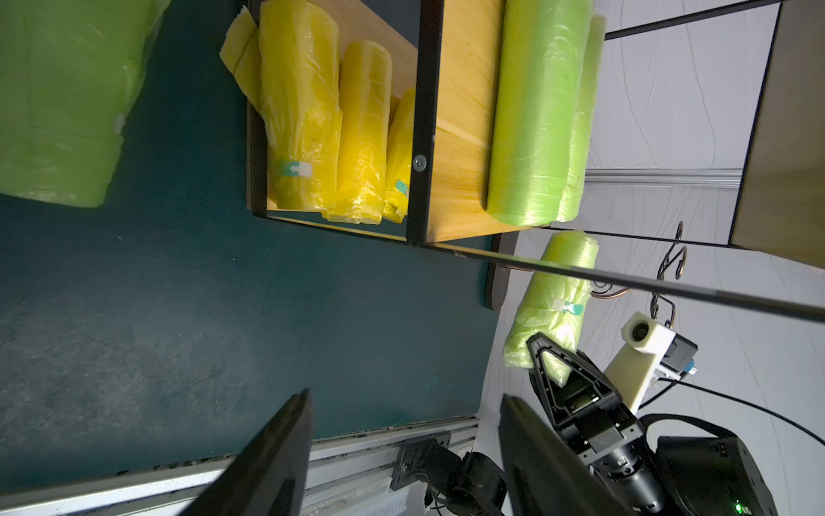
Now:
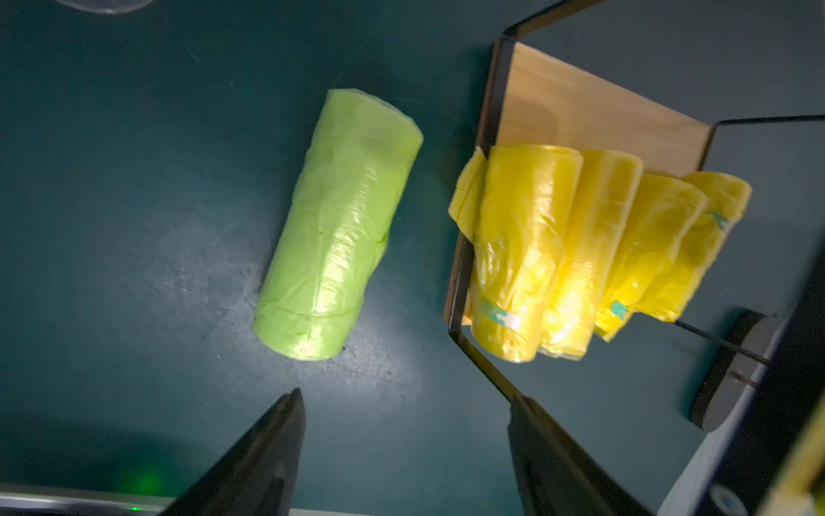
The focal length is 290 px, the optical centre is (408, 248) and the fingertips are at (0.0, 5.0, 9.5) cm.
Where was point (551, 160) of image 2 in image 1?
[305, 6]
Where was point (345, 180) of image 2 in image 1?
out of view
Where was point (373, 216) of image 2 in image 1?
[111, 24]
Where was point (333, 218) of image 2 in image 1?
out of view
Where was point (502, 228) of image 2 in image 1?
[278, 78]
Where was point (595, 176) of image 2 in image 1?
[358, 59]
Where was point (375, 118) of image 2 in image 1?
out of view
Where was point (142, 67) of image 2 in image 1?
out of view
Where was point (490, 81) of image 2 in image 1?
out of view
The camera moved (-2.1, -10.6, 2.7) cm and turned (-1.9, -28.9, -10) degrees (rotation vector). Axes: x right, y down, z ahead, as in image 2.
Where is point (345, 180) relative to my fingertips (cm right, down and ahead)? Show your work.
Same point in image 1: out of view, so can't triangulate
Estimated depth ≈ 13.7 cm
Right of the camera ≈ -3.0 cm
Down from the camera ≈ -3.0 cm
Offset = (right, down, depth) - fingertips = (-3.0, -3.0, 13.7) - (0.0, 5.0, 9.5) = (-3.0, -8.0, 4.2) cm
Between the fingers? no
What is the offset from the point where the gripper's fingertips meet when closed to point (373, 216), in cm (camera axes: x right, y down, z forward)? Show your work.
Same point in image 1: (111, 24)
Lens distortion: small
Without the rotation = (111, 24) rotated by (1.9, 28.9, 10) degrees = (347, 42)
Disparity in y = 42 - 216 = -174 px
Pixels from centre = 42 - 248 = -206 px
Depth = (focal length * move down - pixels from centre * move ahead) / disparity = (290 * (-10.6) - (-206) * 2.7) / (-174) = (-3074 - (-556.2)) / (-174) = -2517.8 / (-174) = 14.5 cm
Right of the camera = (x - centre x) * depth / focal length = (373 - 408) * 14.5 / 290 = -1.8 cm
Down from the camera = (y - centre y) * depth / focal length = (216 - 248) * 14.5 / 290 = -1.6 cm
Offset = (right, down, depth) - fingertips = (-1.8, -1.6, 14.5) - (0.0, 5.0, 9.5) = (-1.8, -6.6, 5.0) cm
Between the fingers? no
